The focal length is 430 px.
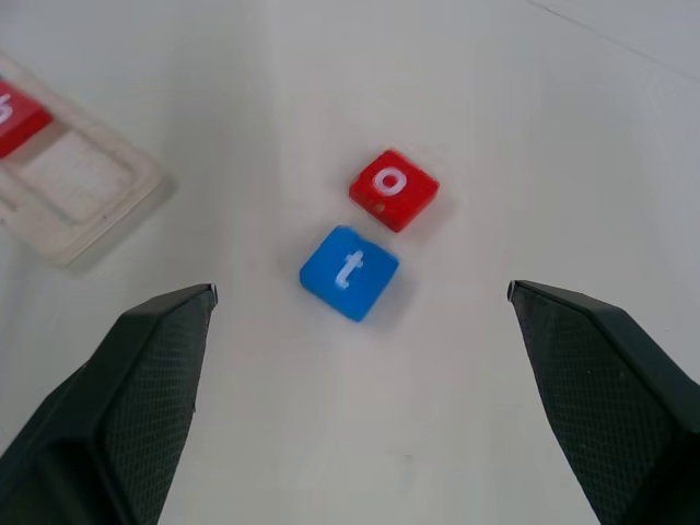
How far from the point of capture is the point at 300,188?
0.675ft

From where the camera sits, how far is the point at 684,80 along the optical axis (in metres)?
0.244

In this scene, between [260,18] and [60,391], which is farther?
[260,18]

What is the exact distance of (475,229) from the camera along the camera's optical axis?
19.7cm

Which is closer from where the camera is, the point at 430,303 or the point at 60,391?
the point at 60,391

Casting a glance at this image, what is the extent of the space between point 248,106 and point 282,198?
0.208 ft

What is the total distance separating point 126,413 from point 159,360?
12mm

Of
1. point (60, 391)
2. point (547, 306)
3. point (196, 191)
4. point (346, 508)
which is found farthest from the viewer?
point (196, 191)

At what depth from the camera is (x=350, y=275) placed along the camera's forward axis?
0.175 m

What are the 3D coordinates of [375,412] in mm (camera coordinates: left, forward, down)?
(-12, 160, 56)

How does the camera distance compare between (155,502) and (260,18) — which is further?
(260,18)

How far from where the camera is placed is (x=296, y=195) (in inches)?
8.03

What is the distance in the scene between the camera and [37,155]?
211 millimetres

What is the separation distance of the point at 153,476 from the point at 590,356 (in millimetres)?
75

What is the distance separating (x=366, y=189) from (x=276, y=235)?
4.6 cm

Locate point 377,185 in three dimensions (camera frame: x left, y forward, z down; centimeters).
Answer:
(-1.5, 19.6, -3.4)

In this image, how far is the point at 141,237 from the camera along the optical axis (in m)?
0.193

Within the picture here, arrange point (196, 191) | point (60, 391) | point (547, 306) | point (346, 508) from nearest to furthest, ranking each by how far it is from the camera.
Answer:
point (60, 391), point (547, 306), point (346, 508), point (196, 191)

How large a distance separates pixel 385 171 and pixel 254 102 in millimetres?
87

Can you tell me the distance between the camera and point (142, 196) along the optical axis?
7.95 inches

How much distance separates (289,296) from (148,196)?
8.5cm

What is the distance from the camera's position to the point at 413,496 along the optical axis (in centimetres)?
14.6

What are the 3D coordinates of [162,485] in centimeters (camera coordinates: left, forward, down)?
(3.1, 7.3, 3.8)
